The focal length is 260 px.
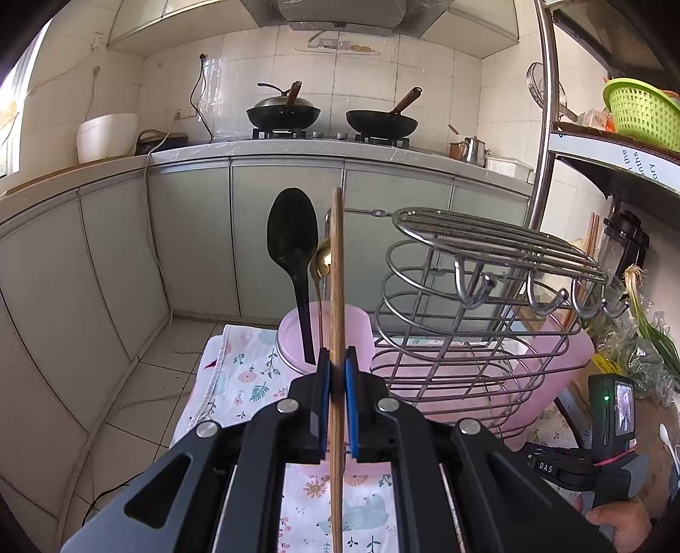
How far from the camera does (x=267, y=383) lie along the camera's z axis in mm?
301

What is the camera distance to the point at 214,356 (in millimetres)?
327

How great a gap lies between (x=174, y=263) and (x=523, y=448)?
122.0 centimetres

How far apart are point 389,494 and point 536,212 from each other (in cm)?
55.3

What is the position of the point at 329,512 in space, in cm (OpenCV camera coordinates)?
(-0.8, 20.7, 17.8)

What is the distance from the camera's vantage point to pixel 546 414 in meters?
0.26

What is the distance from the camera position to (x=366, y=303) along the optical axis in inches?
42.20

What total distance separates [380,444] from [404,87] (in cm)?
156.7

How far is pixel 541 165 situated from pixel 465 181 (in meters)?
0.48

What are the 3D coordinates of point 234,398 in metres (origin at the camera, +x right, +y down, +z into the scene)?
(-0.123, 0.130, 0.277)

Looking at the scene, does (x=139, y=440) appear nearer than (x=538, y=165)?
No

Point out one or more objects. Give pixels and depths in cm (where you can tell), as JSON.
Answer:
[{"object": "shelf post", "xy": [544, 128]}, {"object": "pink utensil cup", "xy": [293, 340], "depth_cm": 15.5}, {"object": "pink tray", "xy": [565, 362]}, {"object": "long wooden chopstick", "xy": [337, 255], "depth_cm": 13.6}, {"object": "black spoon", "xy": [292, 230], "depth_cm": 15.1}, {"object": "wire dish rack", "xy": [489, 264]}]

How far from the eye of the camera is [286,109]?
81.3 centimetres

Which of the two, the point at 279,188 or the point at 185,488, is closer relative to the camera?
the point at 185,488

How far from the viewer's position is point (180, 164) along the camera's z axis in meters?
0.75

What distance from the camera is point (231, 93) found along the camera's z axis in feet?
3.48

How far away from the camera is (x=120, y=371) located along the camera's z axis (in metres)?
0.69

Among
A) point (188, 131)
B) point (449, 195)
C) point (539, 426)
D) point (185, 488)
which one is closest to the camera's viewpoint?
point (185, 488)
